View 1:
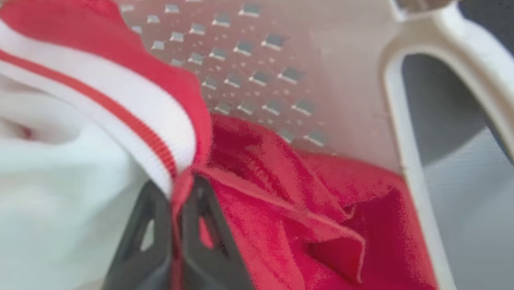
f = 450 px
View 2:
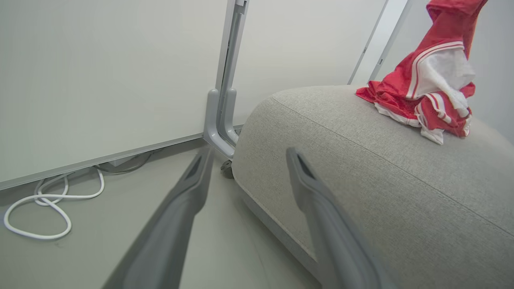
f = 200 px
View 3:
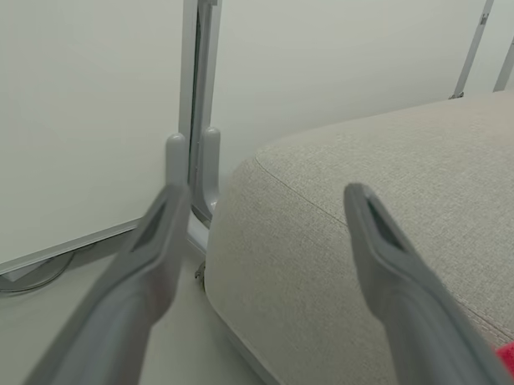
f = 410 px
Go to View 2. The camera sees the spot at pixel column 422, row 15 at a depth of 101 centimetres.
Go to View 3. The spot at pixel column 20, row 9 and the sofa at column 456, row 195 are 56 centimetres apart.
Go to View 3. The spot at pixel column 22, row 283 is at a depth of 72 centimetres.
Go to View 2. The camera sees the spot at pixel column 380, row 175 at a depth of 26 centimetres.
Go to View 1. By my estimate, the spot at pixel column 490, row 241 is 43 centimetres from the camera.
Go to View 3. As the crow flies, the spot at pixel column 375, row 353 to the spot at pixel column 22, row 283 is 62 centimetres.
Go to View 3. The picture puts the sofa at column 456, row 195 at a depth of 40 centimetres.
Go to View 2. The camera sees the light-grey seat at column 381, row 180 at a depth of 26 centimetres.
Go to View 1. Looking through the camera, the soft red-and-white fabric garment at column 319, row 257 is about 13 centimetres away.
